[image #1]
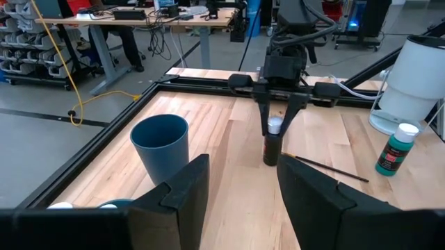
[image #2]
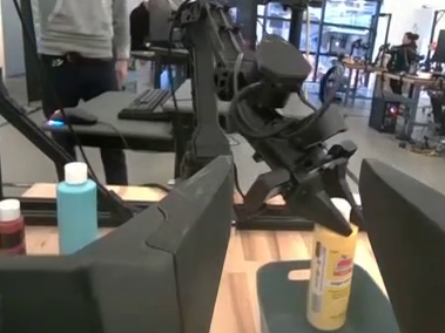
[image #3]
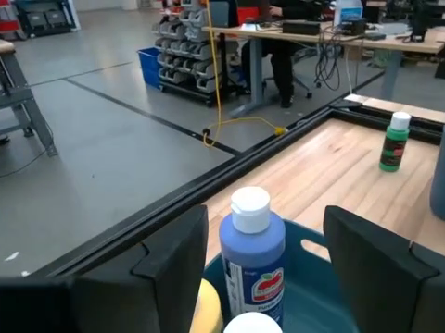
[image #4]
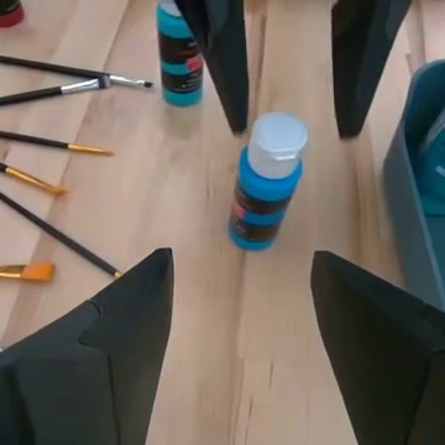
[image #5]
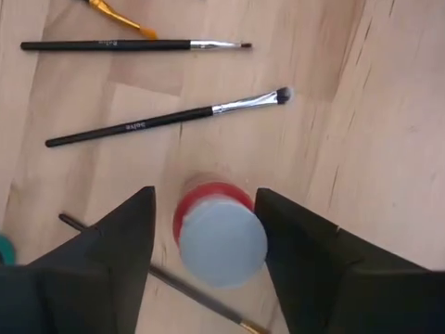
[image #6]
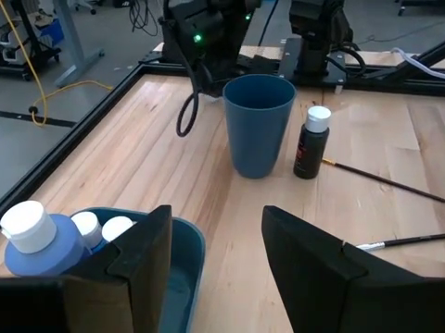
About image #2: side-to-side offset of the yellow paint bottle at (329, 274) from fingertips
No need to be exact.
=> Right by 0.06 meters
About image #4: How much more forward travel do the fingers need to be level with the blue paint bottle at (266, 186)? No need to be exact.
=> 0.10 meters
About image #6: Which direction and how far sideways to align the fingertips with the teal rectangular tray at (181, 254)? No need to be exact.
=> Left by 0.02 meters
